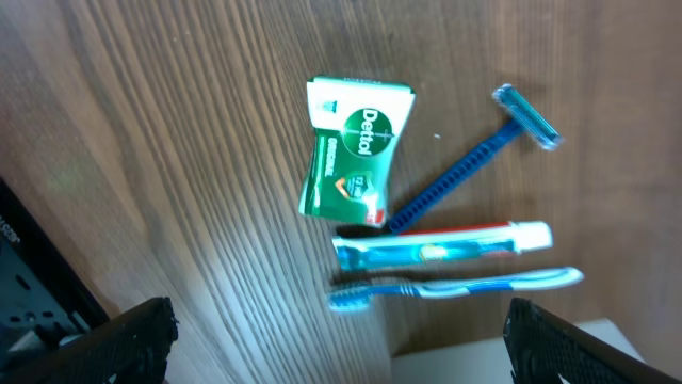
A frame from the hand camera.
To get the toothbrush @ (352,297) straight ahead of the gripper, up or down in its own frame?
down
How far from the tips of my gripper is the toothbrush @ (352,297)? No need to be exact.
roughly 18 cm
